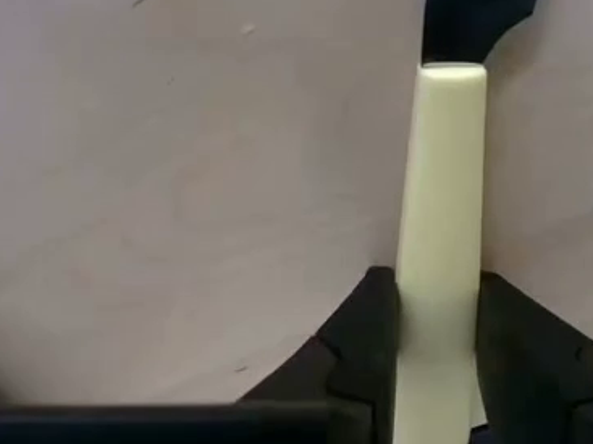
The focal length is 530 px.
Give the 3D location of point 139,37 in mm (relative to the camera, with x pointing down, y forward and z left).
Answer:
(-28, 83, 23)

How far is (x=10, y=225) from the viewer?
0.102 m

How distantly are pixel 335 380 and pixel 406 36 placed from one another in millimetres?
50

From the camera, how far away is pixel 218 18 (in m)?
0.078

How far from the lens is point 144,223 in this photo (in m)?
0.100

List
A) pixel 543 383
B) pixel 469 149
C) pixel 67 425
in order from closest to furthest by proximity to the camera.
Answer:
1. pixel 67 425
2. pixel 543 383
3. pixel 469 149

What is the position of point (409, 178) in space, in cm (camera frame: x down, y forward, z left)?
(-0.7, 8.5, -1.9)

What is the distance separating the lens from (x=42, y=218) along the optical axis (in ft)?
0.331

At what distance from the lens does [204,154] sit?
9.1 centimetres

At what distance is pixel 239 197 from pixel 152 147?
0.65 inches

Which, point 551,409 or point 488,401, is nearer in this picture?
point 551,409

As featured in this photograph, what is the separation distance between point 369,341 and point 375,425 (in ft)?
0.050

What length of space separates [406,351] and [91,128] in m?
0.066

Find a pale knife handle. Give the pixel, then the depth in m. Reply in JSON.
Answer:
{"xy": [438, 231], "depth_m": 0.085}

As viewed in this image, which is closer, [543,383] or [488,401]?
[543,383]

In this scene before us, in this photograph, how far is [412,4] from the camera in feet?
0.241

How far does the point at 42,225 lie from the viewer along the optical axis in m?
0.101

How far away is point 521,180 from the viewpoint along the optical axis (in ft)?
0.279
